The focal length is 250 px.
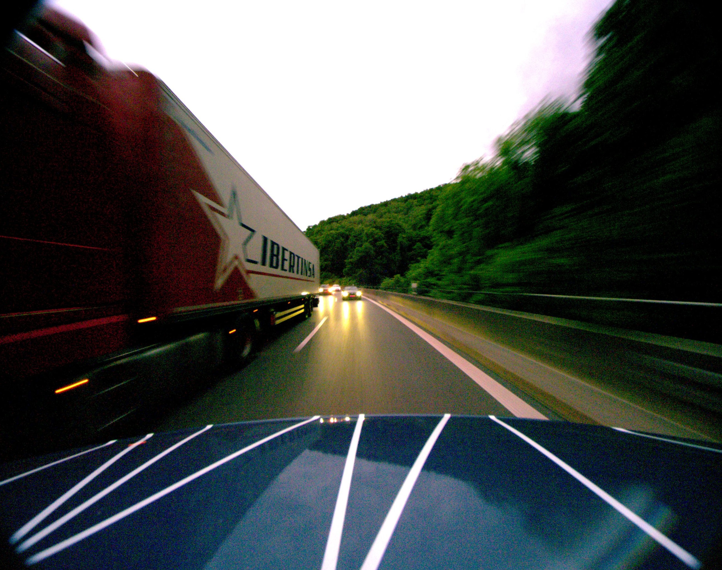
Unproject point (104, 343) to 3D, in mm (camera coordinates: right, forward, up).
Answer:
(-2304, 2266, -493)

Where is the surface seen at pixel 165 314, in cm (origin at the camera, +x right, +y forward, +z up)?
(-230, 297, -31)

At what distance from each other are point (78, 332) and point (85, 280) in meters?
0.43

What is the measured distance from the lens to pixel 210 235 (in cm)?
391

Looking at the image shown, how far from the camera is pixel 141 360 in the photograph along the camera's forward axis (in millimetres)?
2806

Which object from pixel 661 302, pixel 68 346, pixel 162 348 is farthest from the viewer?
pixel 661 302

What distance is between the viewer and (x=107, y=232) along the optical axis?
230 cm

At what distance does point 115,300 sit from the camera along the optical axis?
2.37 meters

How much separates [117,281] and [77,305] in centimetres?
37

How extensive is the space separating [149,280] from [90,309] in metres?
0.74

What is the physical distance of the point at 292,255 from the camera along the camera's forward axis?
8.97 metres

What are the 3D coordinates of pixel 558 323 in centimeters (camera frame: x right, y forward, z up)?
(592, 764, -107)

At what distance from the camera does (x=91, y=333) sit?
85.5 inches

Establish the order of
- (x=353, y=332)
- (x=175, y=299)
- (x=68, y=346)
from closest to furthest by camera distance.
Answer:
(x=68, y=346) < (x=175, y=299) < (x=353, y=332)

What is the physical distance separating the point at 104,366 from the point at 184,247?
5.32 ft

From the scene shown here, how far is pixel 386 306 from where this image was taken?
17358 mm

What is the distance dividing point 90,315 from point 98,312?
7cm

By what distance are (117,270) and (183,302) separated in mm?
930

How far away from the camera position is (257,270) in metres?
5.70

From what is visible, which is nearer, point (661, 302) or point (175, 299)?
point (175, 299)

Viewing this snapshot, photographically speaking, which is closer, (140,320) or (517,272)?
(140,320)

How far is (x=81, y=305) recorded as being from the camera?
82.6 inches

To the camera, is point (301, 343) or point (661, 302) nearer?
point (661, 302)
